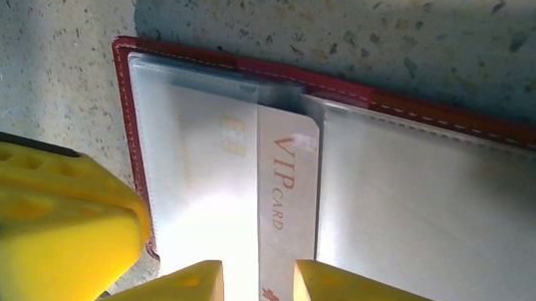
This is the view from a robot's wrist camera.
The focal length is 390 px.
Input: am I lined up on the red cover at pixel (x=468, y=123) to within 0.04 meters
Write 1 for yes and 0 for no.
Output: 0
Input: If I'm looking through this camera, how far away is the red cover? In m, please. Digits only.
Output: 0.078
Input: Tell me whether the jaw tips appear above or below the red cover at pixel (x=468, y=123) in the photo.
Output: below
